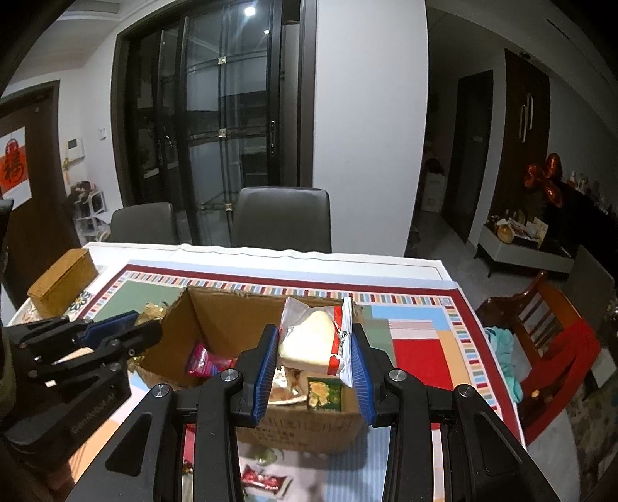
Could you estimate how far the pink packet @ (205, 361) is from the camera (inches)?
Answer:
about 11.9 in
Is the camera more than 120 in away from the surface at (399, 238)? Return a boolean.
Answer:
false
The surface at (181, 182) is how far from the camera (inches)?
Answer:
about 56.7 in
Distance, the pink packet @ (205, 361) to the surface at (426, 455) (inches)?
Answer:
about 13.1 in
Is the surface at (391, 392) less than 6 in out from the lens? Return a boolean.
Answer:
true
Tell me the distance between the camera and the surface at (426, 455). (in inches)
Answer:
about 1.6 in
